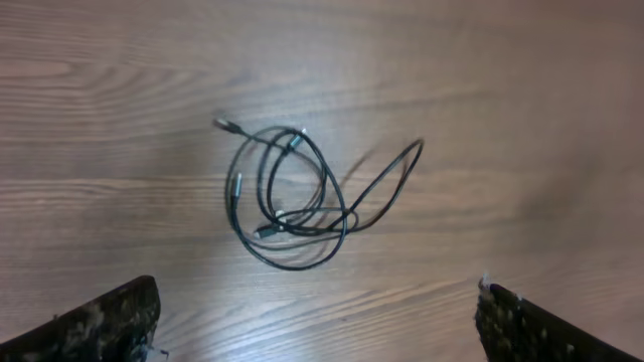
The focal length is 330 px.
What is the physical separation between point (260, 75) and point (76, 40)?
0.194 metres

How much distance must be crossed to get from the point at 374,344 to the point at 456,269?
162 millimetres

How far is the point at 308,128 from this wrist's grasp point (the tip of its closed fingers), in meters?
0.336

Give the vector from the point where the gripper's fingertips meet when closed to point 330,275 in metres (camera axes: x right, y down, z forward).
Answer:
(0.011, 0.091, 0.341)

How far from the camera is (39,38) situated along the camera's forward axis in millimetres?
336

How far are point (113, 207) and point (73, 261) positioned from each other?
0.237 feet

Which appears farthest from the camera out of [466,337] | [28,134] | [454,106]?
[466,337]

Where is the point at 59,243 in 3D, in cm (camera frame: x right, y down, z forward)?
(-28.7, 6.8, 35.3)

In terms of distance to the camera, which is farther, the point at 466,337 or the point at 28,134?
the point at 466,337

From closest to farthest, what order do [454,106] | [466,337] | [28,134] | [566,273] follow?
[28,134] → [454,106] → [466,337] → [566,273]

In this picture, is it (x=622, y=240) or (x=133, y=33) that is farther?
(x=622, y=240)

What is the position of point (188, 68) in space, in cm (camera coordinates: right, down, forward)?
(-15.5, -13.0, 37.4)

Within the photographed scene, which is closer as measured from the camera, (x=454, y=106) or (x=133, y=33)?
(x=133, y=33)

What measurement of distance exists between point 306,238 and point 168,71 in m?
0.257

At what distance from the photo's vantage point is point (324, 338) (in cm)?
44.1

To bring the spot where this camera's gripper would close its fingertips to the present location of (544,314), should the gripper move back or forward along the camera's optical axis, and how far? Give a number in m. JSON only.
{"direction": "back", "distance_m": 0.022}

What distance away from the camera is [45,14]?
1.102ft

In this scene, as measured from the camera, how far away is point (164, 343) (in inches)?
15.27

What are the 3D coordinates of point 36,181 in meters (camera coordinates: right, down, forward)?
(-0.304, 0.000, 0.343)

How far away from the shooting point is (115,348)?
8.0 cm

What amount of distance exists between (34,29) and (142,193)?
197mm

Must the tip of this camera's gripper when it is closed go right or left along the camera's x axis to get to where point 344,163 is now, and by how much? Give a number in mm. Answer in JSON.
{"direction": "right", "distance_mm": 29}

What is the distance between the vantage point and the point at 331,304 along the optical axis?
1.444 ft

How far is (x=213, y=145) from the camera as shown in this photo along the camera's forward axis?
15.23 inches

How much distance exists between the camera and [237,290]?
406 mm

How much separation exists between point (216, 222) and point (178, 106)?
0.143m

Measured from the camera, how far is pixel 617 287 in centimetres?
57.8
